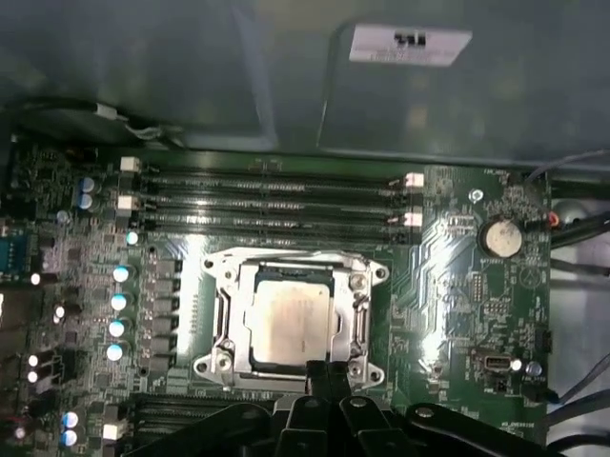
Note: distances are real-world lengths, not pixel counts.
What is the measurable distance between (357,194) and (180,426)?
15.6 cm

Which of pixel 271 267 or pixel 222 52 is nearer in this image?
pixel 222 52

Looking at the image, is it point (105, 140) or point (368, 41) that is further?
point (105, 140)

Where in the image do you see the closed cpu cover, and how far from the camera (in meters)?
(291, 268), 0.204 meters

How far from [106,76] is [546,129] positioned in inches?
6.92

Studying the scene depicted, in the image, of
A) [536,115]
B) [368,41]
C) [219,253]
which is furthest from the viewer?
[219,253]

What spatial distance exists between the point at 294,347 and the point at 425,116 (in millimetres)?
128

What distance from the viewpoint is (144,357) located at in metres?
0.20

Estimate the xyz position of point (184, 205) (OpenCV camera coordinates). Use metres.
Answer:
(-0.065, -0.015, 0.206)

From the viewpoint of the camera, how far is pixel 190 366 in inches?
8.02

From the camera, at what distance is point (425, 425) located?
0.344 feet

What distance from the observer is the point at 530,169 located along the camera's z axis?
0.687 ft

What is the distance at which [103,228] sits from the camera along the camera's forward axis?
207mm

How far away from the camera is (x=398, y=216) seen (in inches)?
7.93

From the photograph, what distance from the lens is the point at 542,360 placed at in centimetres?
20.7

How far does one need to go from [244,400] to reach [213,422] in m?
0.11

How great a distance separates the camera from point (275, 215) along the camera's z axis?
20.8 cm

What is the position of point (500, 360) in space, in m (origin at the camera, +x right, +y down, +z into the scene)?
(0.103, 0.066, 0.195)
